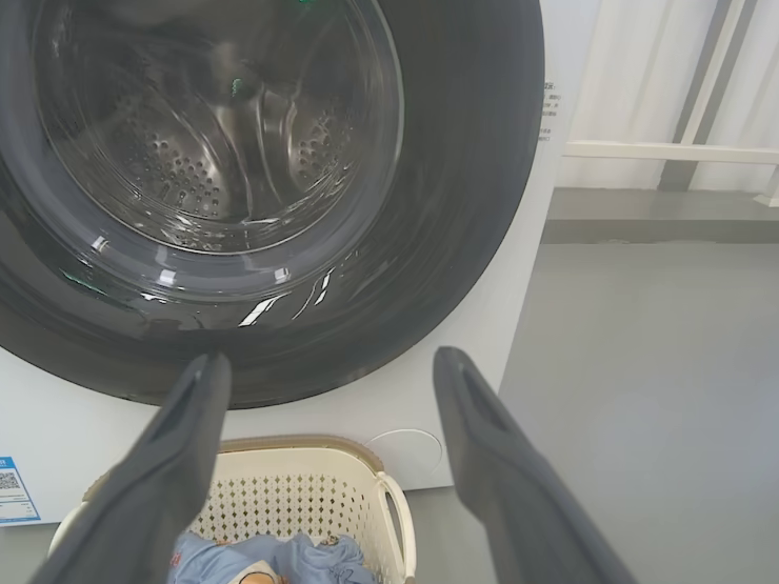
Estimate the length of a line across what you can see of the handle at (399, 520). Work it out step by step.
Physical size ≈ 8.7 cm
Edge pixels: (384, 473), (415, 569)
Apparent size = √((415 - 384)² + (569 - 473)²) = 101 px
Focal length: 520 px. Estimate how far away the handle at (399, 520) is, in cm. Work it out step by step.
Depth = focal length × physical size / apparent size = 520 × 8.7 / 101 = 44.8 cm
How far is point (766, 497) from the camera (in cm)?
65.5
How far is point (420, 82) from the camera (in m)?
0.362
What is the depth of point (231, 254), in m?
0.468
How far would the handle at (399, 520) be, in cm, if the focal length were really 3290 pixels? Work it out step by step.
Depth = focal length × physical size / apparent size = 3290 × 8.7 / 101 = 283.4 cm
